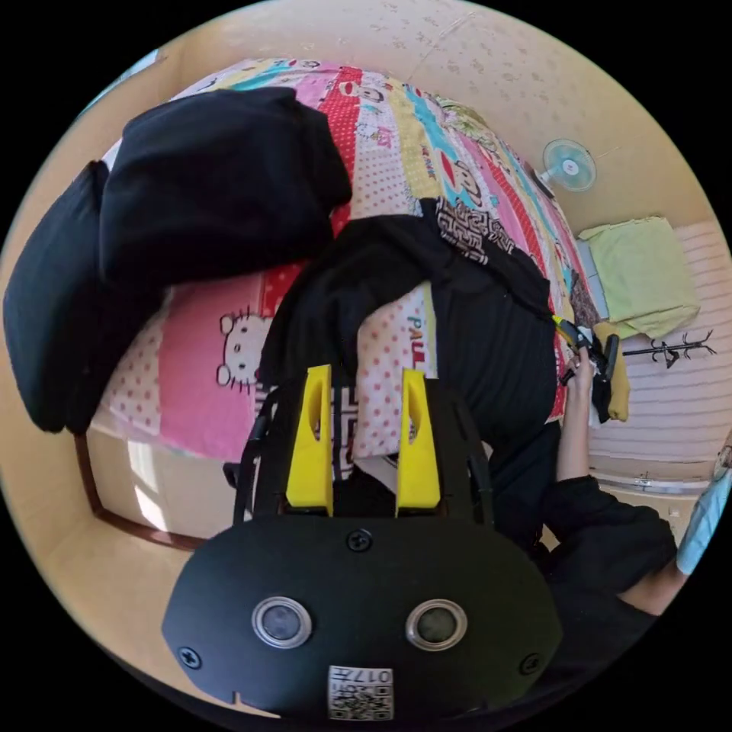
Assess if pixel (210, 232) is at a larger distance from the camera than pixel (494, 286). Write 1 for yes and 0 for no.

0

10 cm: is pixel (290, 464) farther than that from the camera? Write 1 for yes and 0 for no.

0

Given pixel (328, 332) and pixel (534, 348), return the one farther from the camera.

pixel (534, 348)

